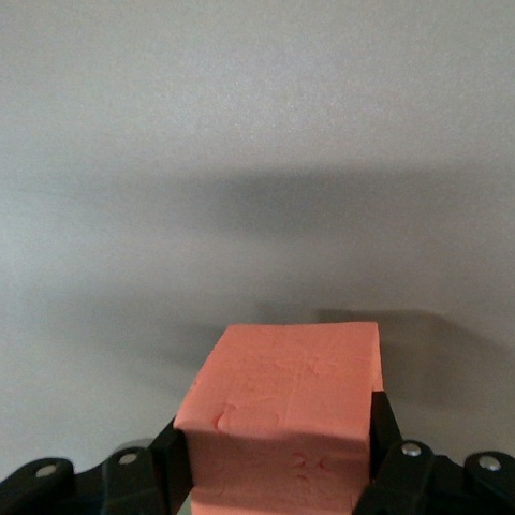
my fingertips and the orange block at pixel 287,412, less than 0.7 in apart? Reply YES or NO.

NO

